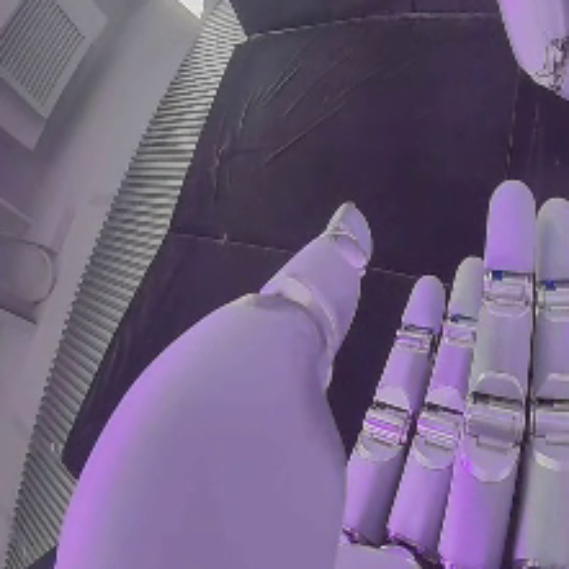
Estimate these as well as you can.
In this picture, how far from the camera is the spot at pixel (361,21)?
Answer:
approximately 44.6 inches
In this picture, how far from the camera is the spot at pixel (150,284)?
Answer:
approximately 44.3 inches
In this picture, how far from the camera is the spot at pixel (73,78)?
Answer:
approximately 66.7 inches
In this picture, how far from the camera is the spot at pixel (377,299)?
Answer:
approximately 29.9 inches
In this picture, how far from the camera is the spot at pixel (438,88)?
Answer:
approximately 34.9 inches
